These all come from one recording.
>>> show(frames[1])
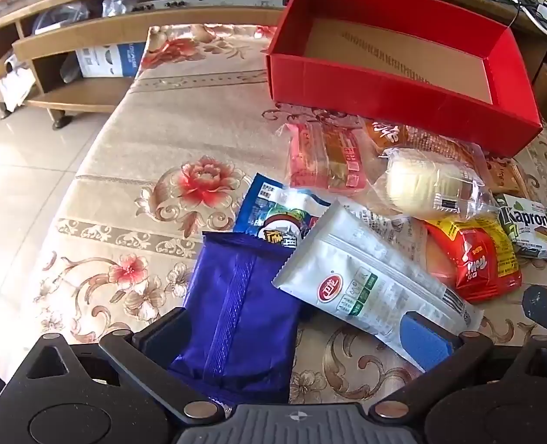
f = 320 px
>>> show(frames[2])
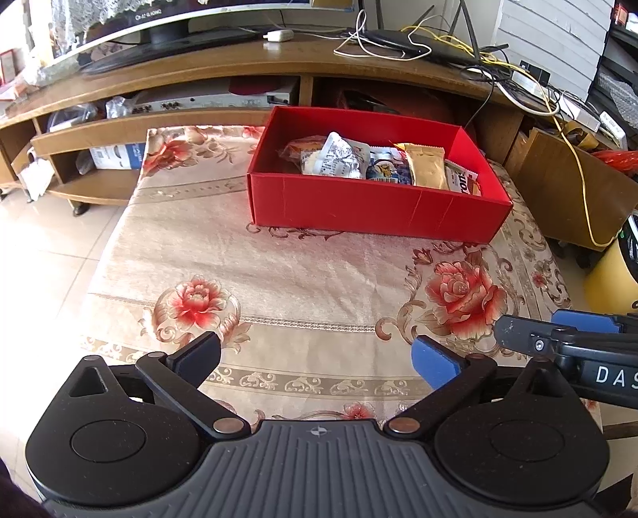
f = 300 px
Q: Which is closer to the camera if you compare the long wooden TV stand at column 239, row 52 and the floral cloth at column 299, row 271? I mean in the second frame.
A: The floral cloth is closer to the camera.
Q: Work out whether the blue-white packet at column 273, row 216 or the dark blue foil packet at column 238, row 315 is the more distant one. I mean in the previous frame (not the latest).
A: Looks like the blue-white packet.
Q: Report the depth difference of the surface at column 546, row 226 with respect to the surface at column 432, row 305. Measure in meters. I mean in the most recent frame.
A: By about 0.247 metres.
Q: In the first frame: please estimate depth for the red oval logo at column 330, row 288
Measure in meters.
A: 0.174 metres from the camera.
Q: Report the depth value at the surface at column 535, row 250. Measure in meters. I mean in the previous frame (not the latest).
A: Its depth is about 0.209 metres.
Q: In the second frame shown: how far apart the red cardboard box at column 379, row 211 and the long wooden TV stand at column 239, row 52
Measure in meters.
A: ~0.385 metres
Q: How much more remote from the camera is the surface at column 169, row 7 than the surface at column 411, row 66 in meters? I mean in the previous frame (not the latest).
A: About 0.106 metres.
